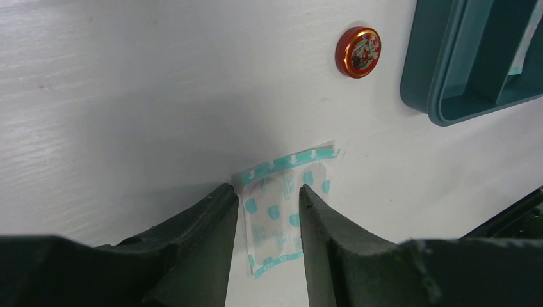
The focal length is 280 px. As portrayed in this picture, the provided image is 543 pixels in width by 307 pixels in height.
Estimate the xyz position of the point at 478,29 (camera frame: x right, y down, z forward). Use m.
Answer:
(0.142, -0.089, 0.192)

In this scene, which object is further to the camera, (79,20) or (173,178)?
(173,178)

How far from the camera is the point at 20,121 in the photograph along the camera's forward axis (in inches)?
3.81

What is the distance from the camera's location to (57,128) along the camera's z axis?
103mm

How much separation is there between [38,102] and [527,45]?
0.328 meters

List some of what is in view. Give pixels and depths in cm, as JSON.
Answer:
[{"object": "teal-printed bandage packet", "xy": [282, 204], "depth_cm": 17.6}, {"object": "small red tin", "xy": [358, 51], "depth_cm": 14.3}]

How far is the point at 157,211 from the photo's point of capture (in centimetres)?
13.7

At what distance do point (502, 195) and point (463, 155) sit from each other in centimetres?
16.7

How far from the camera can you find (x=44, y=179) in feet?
0.354

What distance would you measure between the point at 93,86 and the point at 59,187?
1.76 inches

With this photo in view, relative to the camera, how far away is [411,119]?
0.201 m

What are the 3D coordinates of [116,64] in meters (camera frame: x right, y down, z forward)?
(-0.059, -0.034, 0.103)

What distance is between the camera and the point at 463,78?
20.9 centimetres

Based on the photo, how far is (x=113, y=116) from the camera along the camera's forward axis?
0.110 meters

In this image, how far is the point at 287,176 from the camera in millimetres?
168

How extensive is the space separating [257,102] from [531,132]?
350 millimetres

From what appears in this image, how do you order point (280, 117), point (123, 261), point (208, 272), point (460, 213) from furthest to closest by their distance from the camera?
point (460, 213)
point (280, 117)
point (208, 272)
point (123, 261)

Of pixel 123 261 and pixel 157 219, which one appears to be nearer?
pixel 123 261
